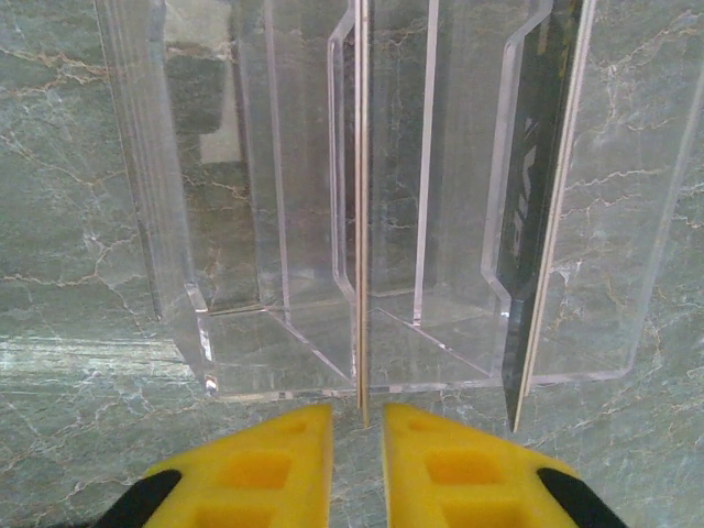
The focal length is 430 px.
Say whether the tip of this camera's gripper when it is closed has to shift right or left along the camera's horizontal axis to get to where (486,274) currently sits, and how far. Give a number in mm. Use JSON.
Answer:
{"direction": "right", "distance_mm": 49}

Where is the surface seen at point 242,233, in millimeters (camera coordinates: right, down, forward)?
(-35, -8, 131)

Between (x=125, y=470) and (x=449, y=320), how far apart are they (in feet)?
0.421

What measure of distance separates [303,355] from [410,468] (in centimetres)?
9.2

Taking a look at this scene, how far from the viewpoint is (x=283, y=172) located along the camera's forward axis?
0.127 meters

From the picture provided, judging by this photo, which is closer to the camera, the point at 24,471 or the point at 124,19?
the point at 124,19

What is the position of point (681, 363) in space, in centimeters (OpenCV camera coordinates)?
(16.4, 5.2, 21.5)

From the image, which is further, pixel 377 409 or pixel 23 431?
pixel 377 409

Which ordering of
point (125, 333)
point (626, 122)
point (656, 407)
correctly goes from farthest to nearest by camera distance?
point (656, 407), point (626, 122), point (125, 333)

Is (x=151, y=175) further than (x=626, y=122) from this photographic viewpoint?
No

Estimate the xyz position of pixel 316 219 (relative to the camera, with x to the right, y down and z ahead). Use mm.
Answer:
(-13, -13, 135)

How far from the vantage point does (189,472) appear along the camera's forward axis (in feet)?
0.209

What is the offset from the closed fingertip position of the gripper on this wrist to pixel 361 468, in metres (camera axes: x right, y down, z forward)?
(0.002, 0.052, 0.087)

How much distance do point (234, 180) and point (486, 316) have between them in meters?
0.106

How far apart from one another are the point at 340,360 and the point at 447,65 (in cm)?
10.4

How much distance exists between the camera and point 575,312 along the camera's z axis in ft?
0.596

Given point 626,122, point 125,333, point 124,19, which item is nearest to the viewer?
point 124,19

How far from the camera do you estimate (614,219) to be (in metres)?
0.169

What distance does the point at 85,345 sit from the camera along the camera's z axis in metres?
0.131

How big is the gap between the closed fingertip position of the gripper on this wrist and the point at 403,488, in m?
0.032

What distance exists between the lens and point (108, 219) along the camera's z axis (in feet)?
0.395

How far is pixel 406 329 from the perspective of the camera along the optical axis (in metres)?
0.161

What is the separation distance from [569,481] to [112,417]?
140 millimetres

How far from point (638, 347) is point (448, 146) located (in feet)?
0.471

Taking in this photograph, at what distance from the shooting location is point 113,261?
12.5cm

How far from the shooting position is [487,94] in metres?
0.136

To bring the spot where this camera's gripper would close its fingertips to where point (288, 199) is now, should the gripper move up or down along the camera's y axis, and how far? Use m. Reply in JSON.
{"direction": "up", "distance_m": 0.054}
